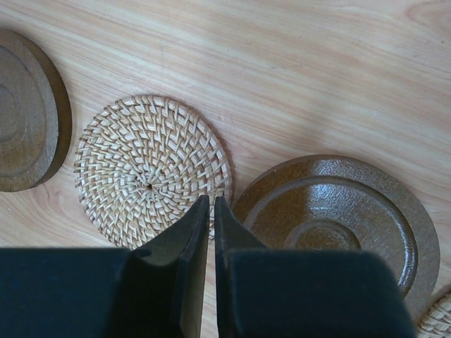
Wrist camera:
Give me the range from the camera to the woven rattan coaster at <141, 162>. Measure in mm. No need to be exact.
165 mm.
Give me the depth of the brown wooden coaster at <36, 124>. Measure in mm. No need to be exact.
175 mm.
